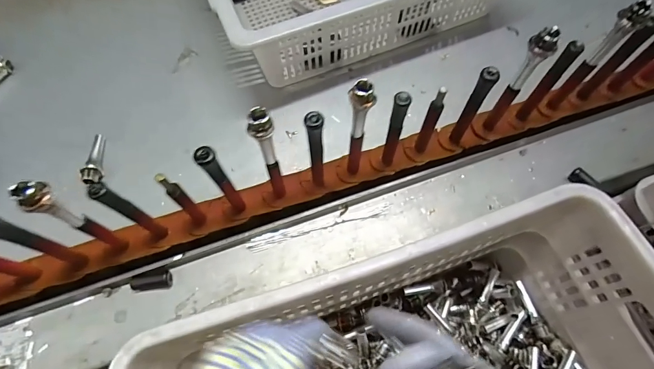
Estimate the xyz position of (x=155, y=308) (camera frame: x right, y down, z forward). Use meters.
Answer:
(-0.215, 0.155, 0.458)

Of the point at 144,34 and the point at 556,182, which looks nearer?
the point at 556,182

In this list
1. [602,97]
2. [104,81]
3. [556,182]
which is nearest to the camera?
[556,182]

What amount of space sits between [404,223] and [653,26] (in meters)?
0.39

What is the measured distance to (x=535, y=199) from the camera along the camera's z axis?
1.291ft

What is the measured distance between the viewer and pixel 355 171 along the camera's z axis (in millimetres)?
506

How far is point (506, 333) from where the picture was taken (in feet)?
1.79

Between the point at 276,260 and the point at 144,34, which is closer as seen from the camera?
the point at 276,260

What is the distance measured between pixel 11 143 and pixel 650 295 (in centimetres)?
88.7

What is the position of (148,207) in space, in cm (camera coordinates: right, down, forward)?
(-26.5, 3.4, 54.3)

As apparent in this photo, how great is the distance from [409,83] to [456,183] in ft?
0.65

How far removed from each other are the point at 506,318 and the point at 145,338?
49.3cm

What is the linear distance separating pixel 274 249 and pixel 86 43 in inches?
21.18

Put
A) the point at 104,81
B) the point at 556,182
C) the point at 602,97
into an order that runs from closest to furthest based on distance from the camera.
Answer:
the point at 556,182
the point at 602,97
the point at 104,81

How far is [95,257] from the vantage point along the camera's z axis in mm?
471

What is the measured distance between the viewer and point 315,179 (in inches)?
18.98

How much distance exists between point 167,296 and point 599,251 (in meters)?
0.52

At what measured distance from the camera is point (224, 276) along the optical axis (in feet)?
1.53

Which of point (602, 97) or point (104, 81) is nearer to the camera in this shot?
point (602, 97)

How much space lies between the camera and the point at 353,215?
1.641 ft

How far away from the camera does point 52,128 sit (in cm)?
60.6

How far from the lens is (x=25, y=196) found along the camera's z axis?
316 mm

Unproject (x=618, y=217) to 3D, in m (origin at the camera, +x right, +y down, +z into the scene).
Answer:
(0.304, 0.034, 0.383)
